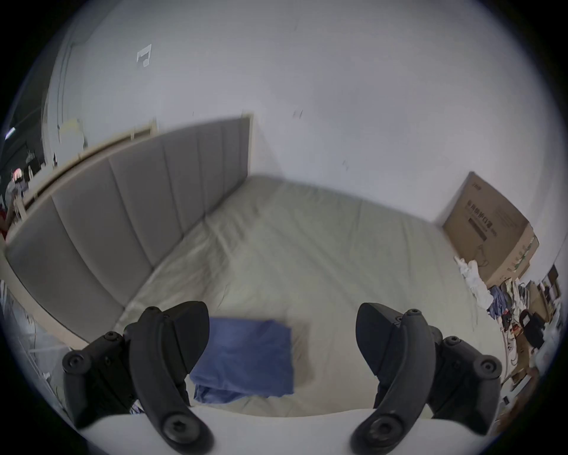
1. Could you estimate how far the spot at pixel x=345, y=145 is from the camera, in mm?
842 millimetres
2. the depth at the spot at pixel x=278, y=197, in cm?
82.2 centimetres
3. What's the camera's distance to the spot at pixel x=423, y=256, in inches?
24.1 inches
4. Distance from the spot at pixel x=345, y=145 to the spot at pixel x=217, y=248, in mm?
838 millimetres
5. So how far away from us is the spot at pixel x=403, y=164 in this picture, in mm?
798 millimetres
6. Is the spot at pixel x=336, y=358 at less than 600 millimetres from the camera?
yes
